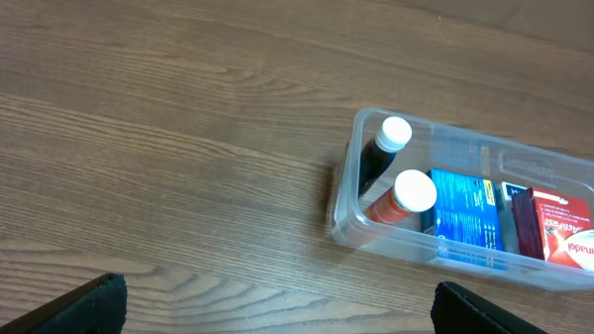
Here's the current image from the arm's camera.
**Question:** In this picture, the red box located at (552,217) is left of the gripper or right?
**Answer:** right

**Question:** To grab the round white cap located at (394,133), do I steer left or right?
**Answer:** right

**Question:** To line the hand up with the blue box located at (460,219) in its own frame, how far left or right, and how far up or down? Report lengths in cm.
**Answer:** 21.1 right and 13.2 down

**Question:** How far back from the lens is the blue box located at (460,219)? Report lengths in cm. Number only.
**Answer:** 36.9

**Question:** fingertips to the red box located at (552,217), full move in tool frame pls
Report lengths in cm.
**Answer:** 28.7 right, 11.0 down and 21.0 forward

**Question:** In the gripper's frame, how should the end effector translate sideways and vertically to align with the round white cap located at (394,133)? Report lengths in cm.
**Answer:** 11.0 right and 2.2 down

